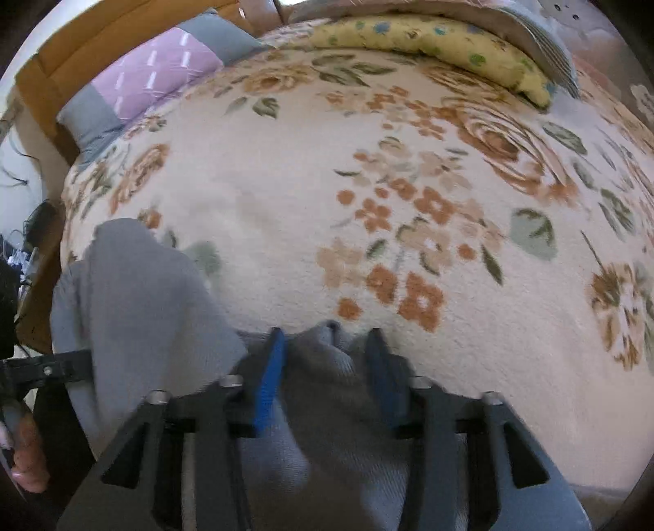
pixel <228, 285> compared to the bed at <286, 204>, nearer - pixel <228, 285>
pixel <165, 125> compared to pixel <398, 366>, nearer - pixel <398, 366>
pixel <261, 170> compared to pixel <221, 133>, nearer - pixel <261, 170>
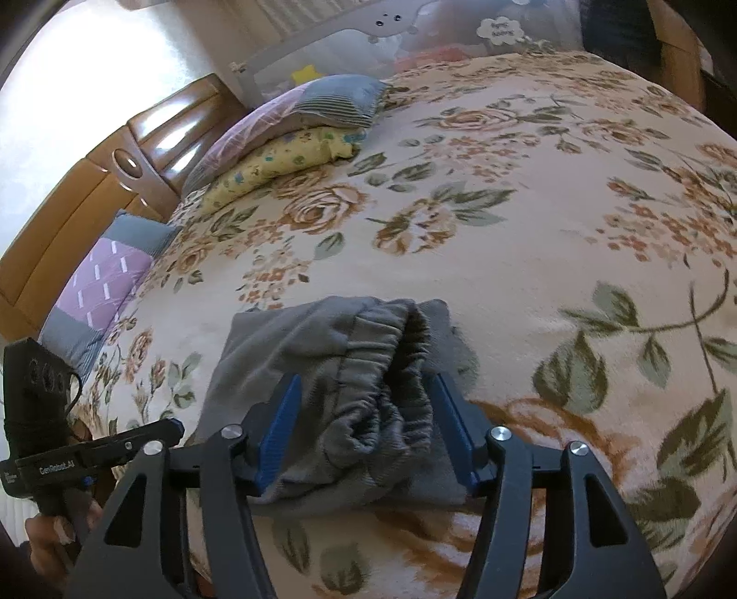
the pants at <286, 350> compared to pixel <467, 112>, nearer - the pants at <286, 350>
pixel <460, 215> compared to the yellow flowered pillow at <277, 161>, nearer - pixel <460, 215>
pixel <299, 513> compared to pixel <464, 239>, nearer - pixel <299, 513>
